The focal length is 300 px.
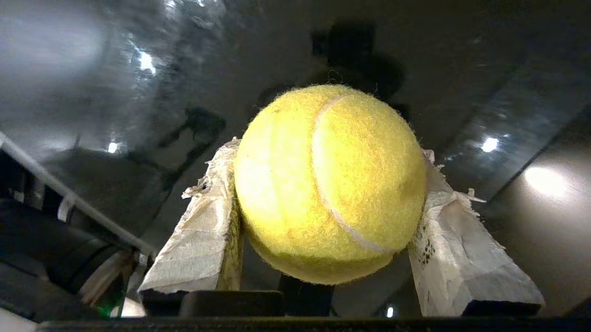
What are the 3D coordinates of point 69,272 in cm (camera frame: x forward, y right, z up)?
(31.9, -24.4, -11.3)

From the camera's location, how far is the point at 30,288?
0.903 ft

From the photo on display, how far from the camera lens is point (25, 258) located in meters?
0.305

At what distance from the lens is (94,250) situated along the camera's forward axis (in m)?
0.352

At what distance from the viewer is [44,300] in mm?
268

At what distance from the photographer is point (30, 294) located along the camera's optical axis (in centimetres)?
27.0

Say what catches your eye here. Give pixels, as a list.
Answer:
- tennis ball (330, 181)

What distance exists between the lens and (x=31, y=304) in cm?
26.2

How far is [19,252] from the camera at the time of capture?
308 mm

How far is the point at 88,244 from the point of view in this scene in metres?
0.354
